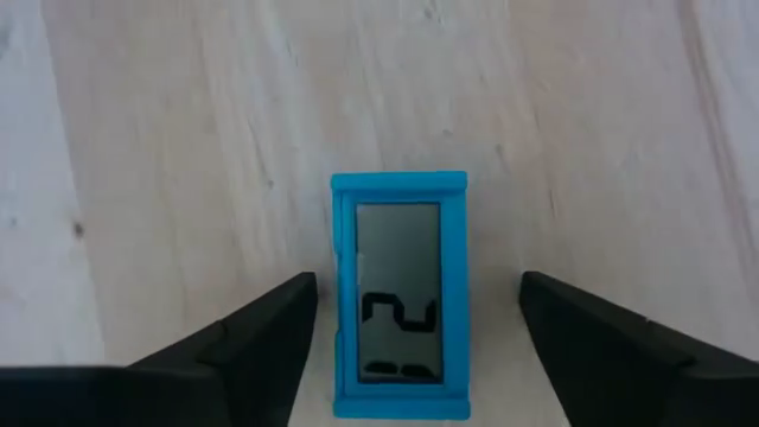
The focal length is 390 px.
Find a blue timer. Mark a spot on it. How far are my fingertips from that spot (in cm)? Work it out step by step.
Where the fingertips would meet: pixel (418, 284), depth ≈ 11.0 cm
Blue timer: pixel (400, 294), depth ≈ 9.3 cm
Ahead = object depth - fingertip depth = 9.3 - 11.0 = -1.7 cm
Right of the fingertips ≈ -0.6 cm
Down from the fingertips ≈ 0.0 cm
Total distance = sqrt(ahead^2 + right^2 + down^2) = sqrt((-1.7)^2 + (-0.6)^2 + 0.0^2) = 1.8 cm
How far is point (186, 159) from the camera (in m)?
0.109
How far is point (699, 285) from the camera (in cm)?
10.1
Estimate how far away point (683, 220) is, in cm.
10.2
